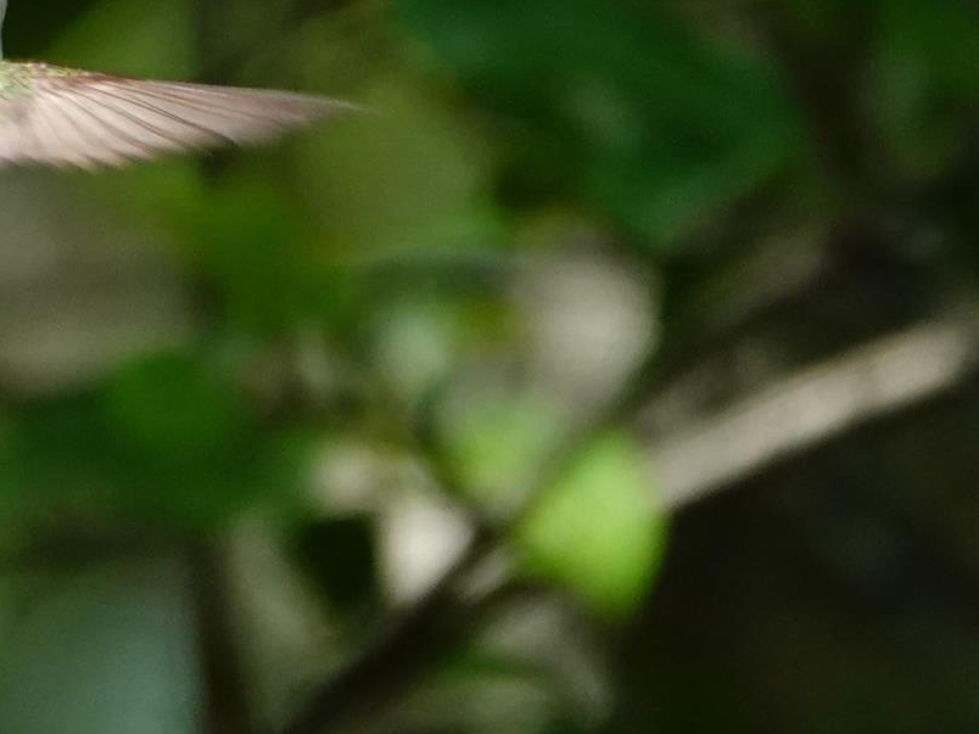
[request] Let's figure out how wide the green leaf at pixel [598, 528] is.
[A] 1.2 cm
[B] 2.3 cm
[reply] [B]
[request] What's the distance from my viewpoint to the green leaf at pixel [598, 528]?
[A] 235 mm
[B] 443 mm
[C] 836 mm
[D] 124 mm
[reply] [B]
